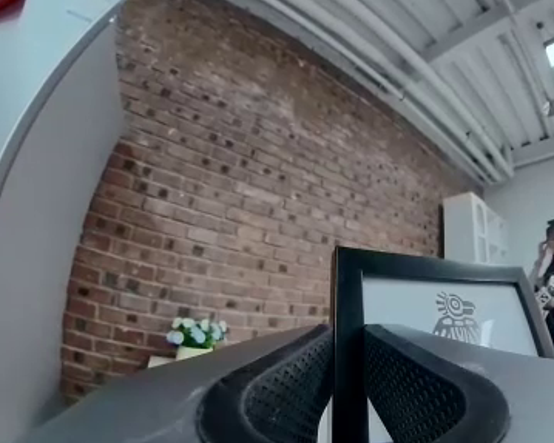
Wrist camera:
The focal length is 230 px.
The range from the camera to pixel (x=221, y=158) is 1.007 metres.
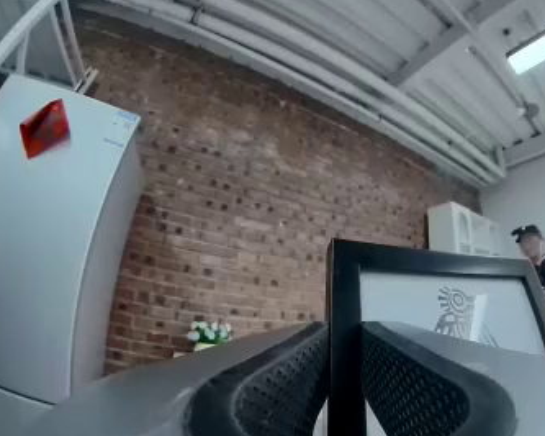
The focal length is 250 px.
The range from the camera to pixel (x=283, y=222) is 1.485 metres.
